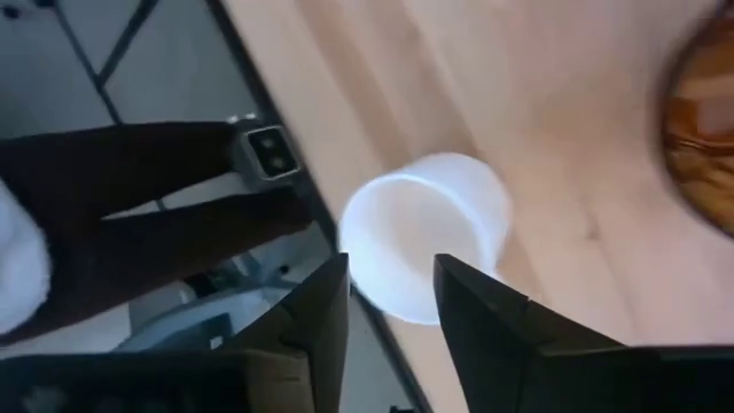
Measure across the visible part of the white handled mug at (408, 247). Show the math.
Physical span: about 11.2 cm
Endpoints: (359, 289), (494, 175)
Span in pixels = sqrt((494 - 359)^2 + (289 - 175)^2) = 177 px
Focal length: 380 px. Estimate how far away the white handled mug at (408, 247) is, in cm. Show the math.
Depth = focal length * physical span / span in pixels = 380 * 11.2 / 177 = 24.0 cm
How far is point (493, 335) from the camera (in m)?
0.073
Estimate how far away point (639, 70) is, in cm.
20.1
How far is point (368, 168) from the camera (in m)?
0.304
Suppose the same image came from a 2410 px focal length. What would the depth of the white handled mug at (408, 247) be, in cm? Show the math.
Depth = focal length * physical span / span in pixels = 2410 * 11.2 / 177 = 152.5 cm
